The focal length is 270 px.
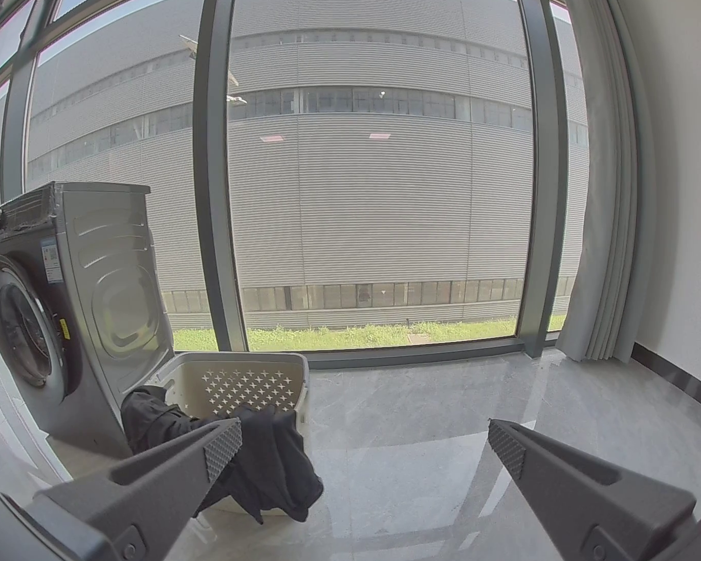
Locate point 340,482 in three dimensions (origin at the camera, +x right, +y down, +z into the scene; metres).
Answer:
(-0.031, 0.556, 0.620)

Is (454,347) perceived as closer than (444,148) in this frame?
No

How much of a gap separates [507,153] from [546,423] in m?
1.151

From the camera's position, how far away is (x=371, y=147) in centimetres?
102.8

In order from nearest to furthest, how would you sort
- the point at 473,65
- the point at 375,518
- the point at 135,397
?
1. the point at 135,397
2. the point at 375,518
3. the point at 473,65

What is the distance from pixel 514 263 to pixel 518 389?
0.615 metres

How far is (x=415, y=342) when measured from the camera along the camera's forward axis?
4.182 feet

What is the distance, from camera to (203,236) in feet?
3.064

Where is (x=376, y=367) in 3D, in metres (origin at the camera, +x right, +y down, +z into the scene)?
(0.121, 0.404, 1.191)

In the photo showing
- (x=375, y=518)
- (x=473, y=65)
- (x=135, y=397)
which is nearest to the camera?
(x=135, y=397)

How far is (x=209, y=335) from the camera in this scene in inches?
47.02

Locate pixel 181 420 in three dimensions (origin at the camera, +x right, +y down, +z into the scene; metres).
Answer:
(-0.325, 0.265, 0.420)

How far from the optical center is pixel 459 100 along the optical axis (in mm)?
986

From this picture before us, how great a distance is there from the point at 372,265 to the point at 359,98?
2.336 ft

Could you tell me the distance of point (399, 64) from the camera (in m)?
0.930

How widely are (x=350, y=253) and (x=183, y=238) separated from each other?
74.8cm

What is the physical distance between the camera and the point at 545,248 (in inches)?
42.06

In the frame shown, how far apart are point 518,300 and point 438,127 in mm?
949

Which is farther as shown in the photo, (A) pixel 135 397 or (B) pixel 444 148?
(B) pixel 444 148

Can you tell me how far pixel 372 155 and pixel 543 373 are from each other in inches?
49.02

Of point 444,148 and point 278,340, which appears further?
point 278,340

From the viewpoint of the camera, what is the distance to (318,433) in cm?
80.7

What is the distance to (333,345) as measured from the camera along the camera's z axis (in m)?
1.250
